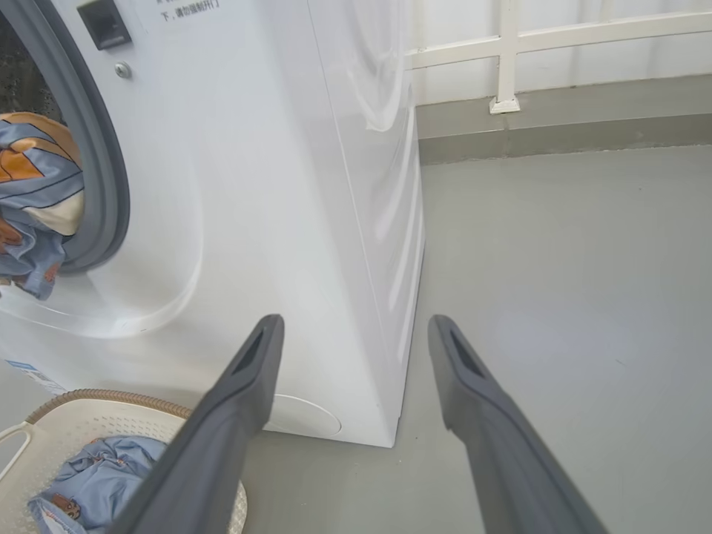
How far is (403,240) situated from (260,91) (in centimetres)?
31.0

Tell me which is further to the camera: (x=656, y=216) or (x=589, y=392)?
(x=656, y=216)

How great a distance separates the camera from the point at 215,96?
6.62 inches

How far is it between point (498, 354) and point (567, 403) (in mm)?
96

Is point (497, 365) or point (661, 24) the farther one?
point (661, 24)

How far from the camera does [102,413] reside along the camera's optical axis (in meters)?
0.43

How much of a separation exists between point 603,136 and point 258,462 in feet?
2.98

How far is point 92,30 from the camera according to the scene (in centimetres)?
17.3

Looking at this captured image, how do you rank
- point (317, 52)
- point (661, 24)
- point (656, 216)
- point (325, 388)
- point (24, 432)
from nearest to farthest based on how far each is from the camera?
point (317, 52), point (325, 388), point (24, 432), point (656, 216), point (661, 24)

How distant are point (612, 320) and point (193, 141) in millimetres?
547

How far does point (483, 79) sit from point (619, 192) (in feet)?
1.39

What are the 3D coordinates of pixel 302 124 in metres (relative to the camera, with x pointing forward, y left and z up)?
(0.176, 0.026, 0.069)

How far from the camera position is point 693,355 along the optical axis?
0.44 metres

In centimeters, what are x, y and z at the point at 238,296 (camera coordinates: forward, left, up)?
(26.8, 8.7, -2.2)

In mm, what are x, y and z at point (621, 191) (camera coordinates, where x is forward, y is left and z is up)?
(699, -505, 143)

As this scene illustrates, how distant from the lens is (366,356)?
0.957 feet

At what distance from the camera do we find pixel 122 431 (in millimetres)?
453

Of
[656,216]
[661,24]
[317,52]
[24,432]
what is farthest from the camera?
[661,24]

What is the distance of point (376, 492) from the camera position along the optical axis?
0.39 metres

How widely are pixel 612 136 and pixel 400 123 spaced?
2.079ft

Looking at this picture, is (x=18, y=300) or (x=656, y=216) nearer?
(x=18, y=300)

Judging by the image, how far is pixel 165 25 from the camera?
5.92 inches

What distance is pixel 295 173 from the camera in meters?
0.19
